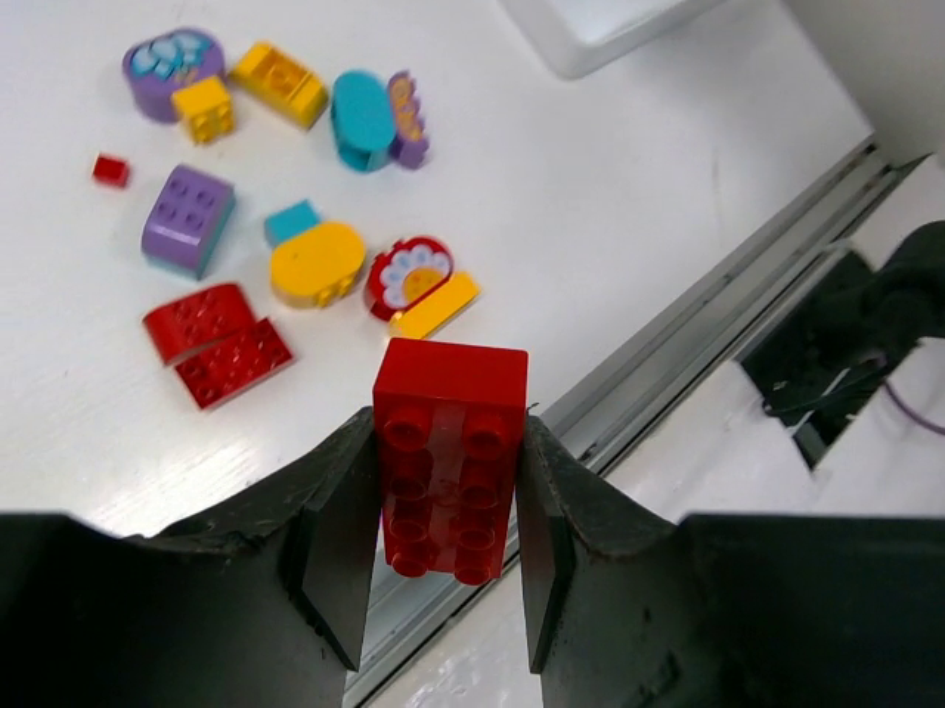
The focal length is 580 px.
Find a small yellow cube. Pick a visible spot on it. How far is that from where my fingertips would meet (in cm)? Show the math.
Where the fingertips would meet: at (448, 424), depth ≈ 14.9 cm
Small yellow cube: at (201, 106), depth ≈ 36.6 cm
Forward = object depth - fingertip depth = 36.6 - 14.9 = 21.7 cm
Right of the fingertips ≈ -16.7 cm
Down from the fingertips ≈ -17.8 cm
Distance = sqrt(forward^2 + right^2 + down^2) = sqrt(21.7^2 + (-16.7)^2 + (-17.8)^2) = 32.7 cm
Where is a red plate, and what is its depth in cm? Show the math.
Location: (236, 362)
Opposite edges: (189, 390), (280, 338)
Size in pixels = sqrt((280 - 189)^2 + (390 - 338)^2) = 105 px
Physical size ≈ 6.1 cm
Distance from the camera = focal length * physical size / size in pixels = 580 * 6.1 / 105 = 33.7 cm
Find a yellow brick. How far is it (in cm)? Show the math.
Location: (281, 83)
Opposite edges: (267, 105), (297, 61)
Size in pixels = sqrt((297 - 267)^2 + (105 - 61)^2) = 53 px
Physical size ≈ 3.8 cm
Distance from the camera = focal length * physical size / size in pixels = 580 * 3.8 / 53 = 41.6 cm
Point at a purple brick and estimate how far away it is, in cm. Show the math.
Location: (188, 219)
Opposite edges: (165, 268), (208, 174)
Size in pixels = sqrt((208 - 165)^2 + (268 - 174)^2) = 103 px
Physical size ≈ 6.3 cm
Distance from the camera = focal length * physical size / size in pixels = 580 * 6.3 / 103 = 35.5 cm
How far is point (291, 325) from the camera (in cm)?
38.6
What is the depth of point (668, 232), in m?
0.506
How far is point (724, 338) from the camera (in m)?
0.514
